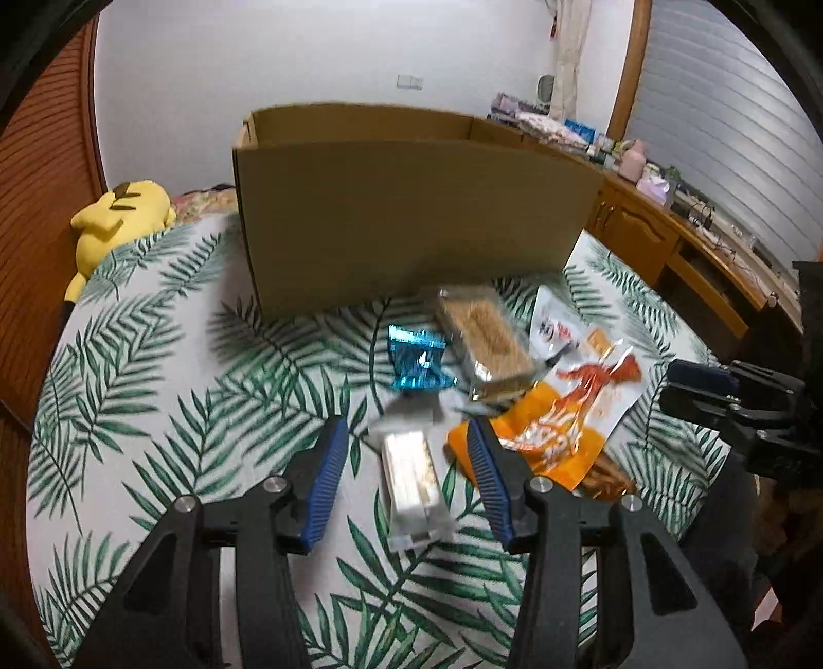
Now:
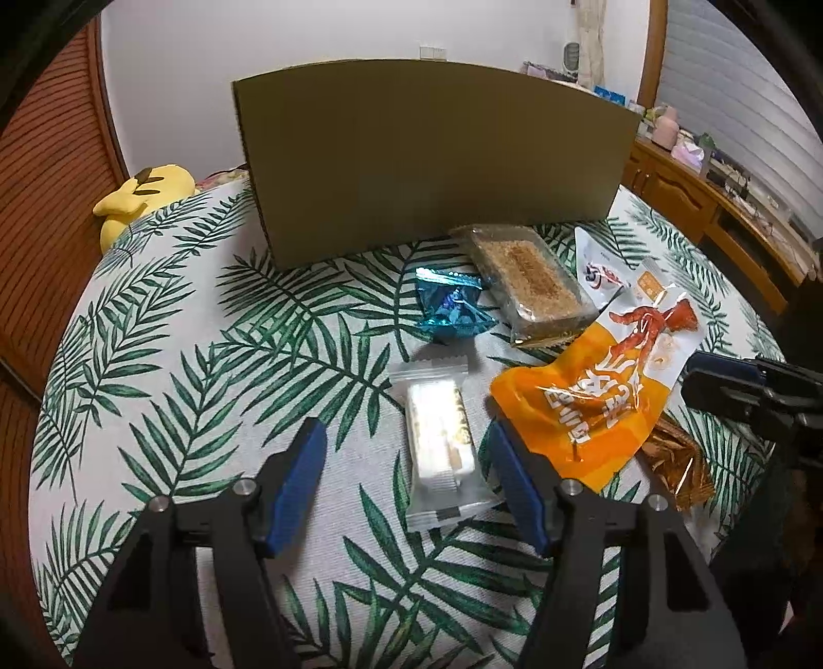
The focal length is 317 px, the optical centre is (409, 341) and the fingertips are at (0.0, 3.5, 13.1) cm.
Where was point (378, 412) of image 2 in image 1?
[359, 457]
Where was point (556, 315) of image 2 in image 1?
[509, 372]
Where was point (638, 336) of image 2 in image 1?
[580, 391]
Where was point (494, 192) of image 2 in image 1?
[460, 254]
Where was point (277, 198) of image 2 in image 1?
[269, 257]
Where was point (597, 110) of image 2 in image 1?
[560, 174]
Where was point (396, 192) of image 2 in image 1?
[372, 256]
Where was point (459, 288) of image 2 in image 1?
[426, 351]
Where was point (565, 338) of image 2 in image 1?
[515, 393]
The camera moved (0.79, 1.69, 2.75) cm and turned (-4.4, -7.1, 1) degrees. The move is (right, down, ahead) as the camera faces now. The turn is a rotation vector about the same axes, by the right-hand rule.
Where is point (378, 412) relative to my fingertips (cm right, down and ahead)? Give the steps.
In image 1: (359, 457)
Lens distortion: too large to triangulate
Depth by eye ~ 13.2 cm
Right of the camera = (x - centre x) * depth / focal length = (378 - 409) * 13.2 / 317 = -1.3 cm
Down from the camera = (y - centre y) * depth / focal length = (412 - 341) * 13.2 / 317 = 3.0 cm
From the fingertips = (right, down, depth) - fingertips = (-1.3, 3.0, 13.2) - (0.0, 3.5, 13.1) = (-1.3, -0.5, 0.1) cm
Is that point where the fingertips would close? yes
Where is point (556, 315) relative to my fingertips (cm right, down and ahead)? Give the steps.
In image 1: (509, 372)
Lens distortion: too large to triangulate
Depth by eye ~ 14.8 cm
Right of the camera ~ 7.5 cm
Down from the camera ~ -1.3 cm
From the fingertips = (right, down, depth) - fingertips = (7.5, -1.3, 14.8) - (0.0, 3.5, 13.1) = (7.5, -4.8, 1.7) cm
Is that point where the fingertips would close? no
